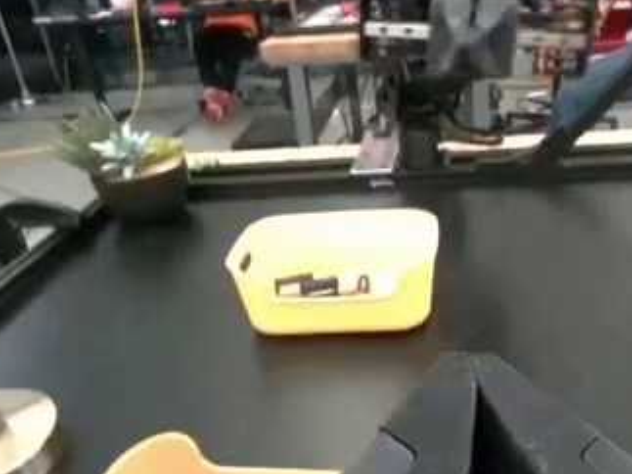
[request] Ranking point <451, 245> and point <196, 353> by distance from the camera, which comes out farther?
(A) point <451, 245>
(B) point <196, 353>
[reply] A
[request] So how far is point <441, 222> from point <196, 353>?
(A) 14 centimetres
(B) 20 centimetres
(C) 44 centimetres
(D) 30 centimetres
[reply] D
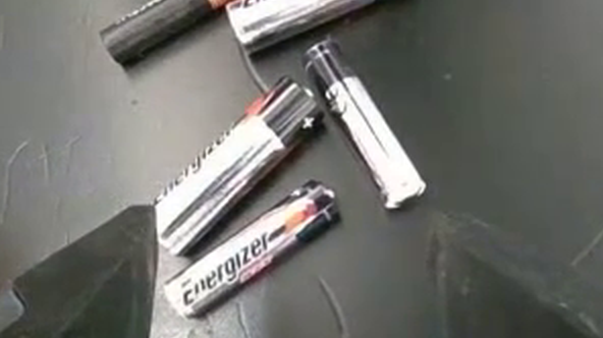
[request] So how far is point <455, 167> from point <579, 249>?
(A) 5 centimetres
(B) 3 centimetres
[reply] B
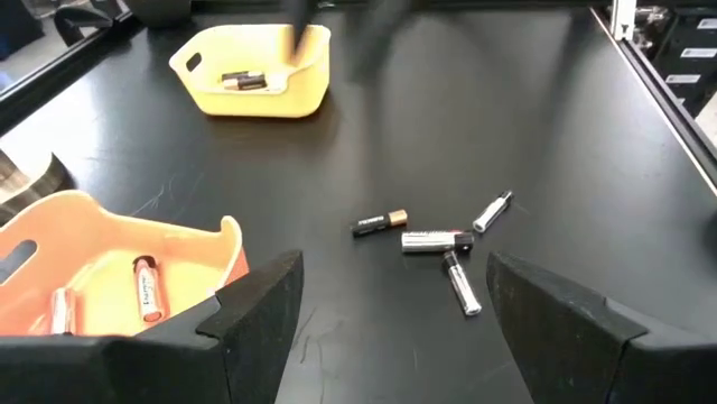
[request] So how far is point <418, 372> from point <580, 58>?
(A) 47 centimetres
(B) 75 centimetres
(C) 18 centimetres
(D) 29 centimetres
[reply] A
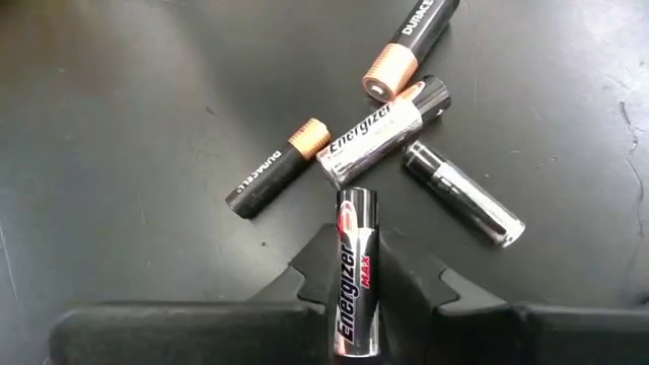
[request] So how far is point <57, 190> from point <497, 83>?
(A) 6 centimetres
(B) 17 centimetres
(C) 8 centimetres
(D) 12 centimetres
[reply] B
